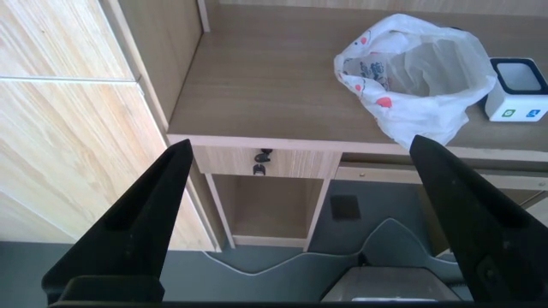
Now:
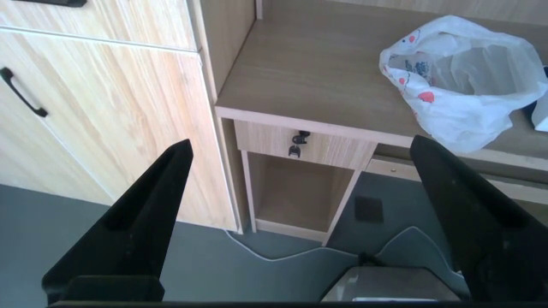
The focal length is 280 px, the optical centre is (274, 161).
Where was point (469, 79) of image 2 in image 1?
[423, 75]
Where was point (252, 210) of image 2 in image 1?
[227, 227]
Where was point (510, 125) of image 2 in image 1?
[467, 120]
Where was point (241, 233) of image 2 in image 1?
[219, 251]
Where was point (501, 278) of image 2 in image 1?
on the gripper
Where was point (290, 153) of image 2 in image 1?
[255, 171]
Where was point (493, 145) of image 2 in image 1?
[454, 141]
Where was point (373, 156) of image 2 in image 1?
[340, 164]
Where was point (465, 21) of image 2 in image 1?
[412, 18]
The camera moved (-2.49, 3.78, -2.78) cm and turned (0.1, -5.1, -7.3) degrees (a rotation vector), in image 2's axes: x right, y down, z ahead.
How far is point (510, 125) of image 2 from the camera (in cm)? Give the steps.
In image 1: (467, 120)
Lens distortion: small
Without the rotation = (467, 120) rotated by (-0.1, 5.1, 7.3) degrees = (510, 146)
Disparity in y = 146 − 125 = 21 px
Pixels from centre = 146 − 161 = -15 px
Depth = (focal length × move down − pixels from centre × move ahead) / disparity = (280 × 3.78 − (-15) × (-2.78)) / 21 = (1058.4 − 41.7) / 21 = 1016.7 / 21 = 48.4 cm
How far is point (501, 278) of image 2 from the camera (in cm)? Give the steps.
In image 1: it moves with the camera, so can't triangulate
Estimated depth ≈ 7.8 cm
